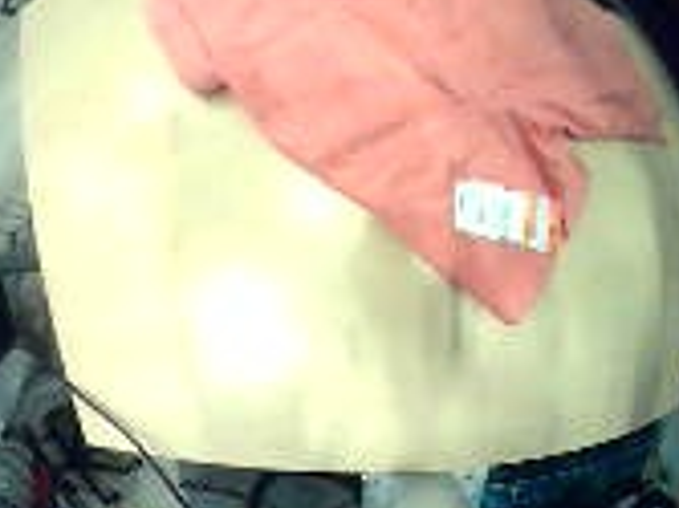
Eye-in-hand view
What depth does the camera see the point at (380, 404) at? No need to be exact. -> 25 centimeters
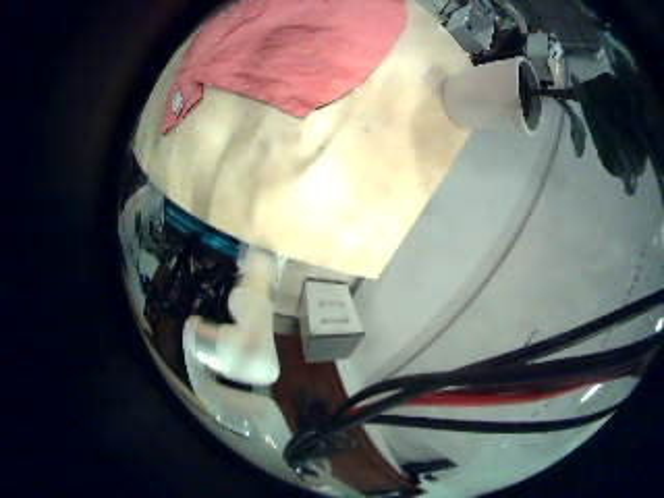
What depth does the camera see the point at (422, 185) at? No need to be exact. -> 43 centimeters
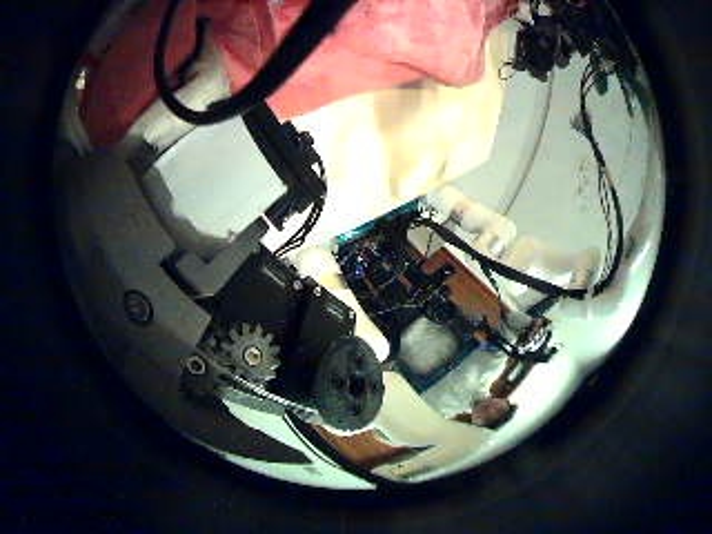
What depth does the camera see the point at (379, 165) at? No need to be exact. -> 35 centimeters
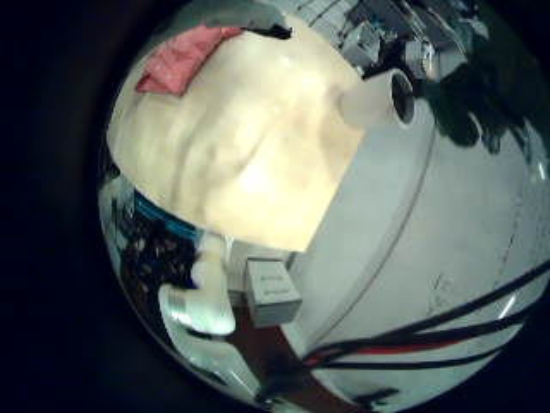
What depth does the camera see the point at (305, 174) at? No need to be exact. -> 42 centimeters
